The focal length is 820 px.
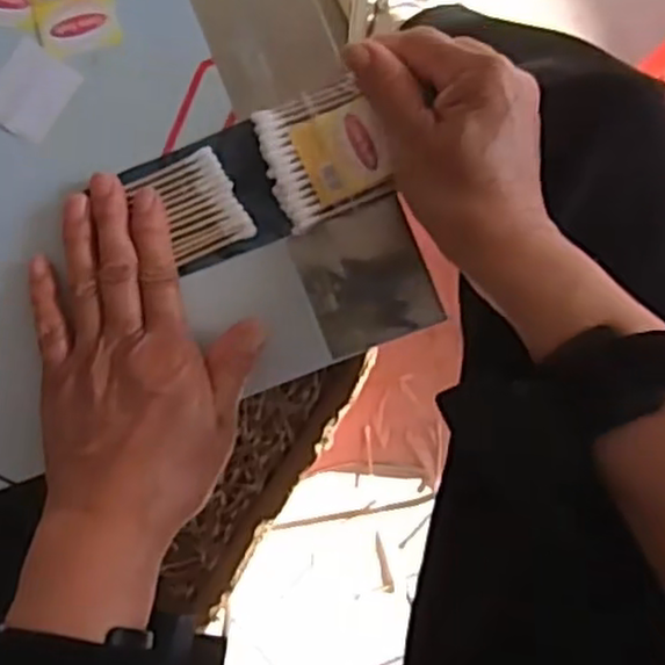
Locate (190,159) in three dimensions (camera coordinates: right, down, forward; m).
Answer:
(-0.070, -0.085, 0.389)

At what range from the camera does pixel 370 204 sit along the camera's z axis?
400 mm

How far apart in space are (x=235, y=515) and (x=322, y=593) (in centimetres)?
12.2

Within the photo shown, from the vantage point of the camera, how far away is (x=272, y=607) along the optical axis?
2.835ft

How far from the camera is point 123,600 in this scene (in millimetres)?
332

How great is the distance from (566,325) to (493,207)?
55mm

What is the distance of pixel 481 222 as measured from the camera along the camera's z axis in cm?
35.0

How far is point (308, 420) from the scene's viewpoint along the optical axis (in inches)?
32.68

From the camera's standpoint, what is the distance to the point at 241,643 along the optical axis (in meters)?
0.850

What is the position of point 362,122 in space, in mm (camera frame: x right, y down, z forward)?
(13, -100, 387)

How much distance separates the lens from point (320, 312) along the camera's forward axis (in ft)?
1.325

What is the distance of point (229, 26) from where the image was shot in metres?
0.390

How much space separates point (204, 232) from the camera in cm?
39.0

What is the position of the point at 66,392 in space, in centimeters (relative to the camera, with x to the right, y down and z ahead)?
(-12.4, 2.8, 36.7)
